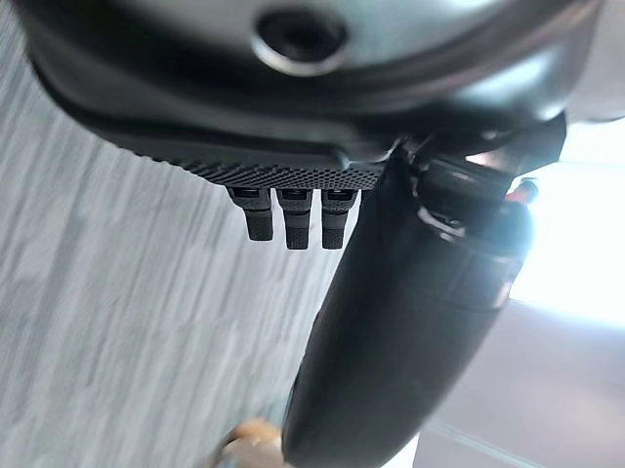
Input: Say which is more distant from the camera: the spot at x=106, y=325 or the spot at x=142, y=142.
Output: The spot at x=106, y=325
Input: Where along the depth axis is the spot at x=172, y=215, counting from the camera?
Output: 76 centimetres
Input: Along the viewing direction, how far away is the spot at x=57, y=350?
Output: 60 centimetres
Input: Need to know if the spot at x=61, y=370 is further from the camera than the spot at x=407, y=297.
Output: Yes
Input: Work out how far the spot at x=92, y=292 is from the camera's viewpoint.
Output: 64 centimetres
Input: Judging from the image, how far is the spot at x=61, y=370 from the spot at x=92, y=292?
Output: 17 centimetres
